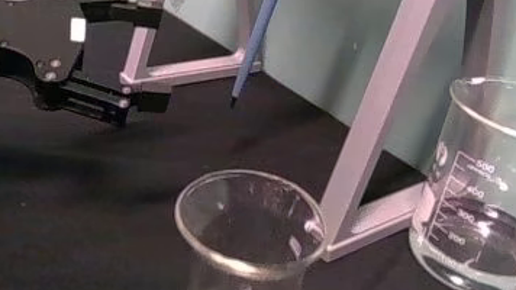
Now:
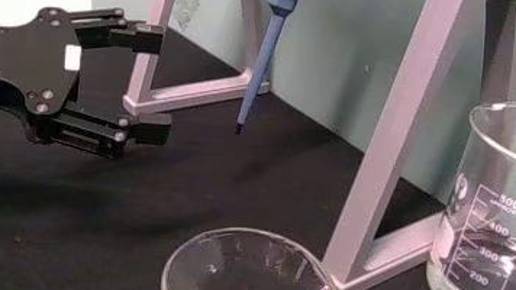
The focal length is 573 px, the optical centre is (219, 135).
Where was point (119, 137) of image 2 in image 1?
[123, 103]
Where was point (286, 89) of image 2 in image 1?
[277, 68]
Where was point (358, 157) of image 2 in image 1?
[345, 130]
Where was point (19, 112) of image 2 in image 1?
[27, 80]
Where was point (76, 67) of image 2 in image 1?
[81, 39]
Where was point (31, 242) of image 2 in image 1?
[35, 207]
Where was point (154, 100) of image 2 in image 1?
[150, 77]
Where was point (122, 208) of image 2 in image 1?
[121, 177]
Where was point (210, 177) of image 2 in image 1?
[205, 150]
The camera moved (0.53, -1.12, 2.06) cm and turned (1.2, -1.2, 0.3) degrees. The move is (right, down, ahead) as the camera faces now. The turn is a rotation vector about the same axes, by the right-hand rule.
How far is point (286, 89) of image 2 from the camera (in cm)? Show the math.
Match in image 1: (277, 68)
Lens distortion: small
With the camera's turn undone = (277, 68) rotated by (-1.2, 1.2, -0.3) degrees = (289, 80)
Disparity in y = 80 − 89 = -9 px, too small to triangulate
Depth ≈ 61.6 cm
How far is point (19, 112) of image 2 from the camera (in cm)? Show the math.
Match in image 1: (27, 80)
Lens distortion: small
With the camera's turn undone = (27, 80) rotated by (-1.2, 1.2, -0.3) degrees = (40, 93)
Disparity in x = 40 − 19 = 21 px
Pixels from centre = 40 − 219 = -179 px
Depth = (focal length × move right − pixels from centre × move ahead) / disparity = (573 × 0.53 − (-179) × 2.06) / 21 = (303.69 − (-368.74)) / 21 = 672.43 / 21 = 32.0 cm
